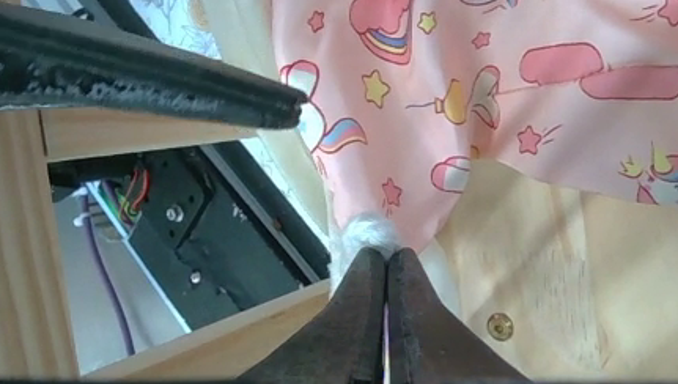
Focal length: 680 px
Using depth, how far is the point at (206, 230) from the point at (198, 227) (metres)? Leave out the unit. 0.009
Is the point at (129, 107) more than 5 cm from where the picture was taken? yes
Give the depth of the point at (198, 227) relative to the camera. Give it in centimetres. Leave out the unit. 55.1
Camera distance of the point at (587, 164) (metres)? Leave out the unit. 0.198
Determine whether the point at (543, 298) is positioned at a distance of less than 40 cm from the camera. yes
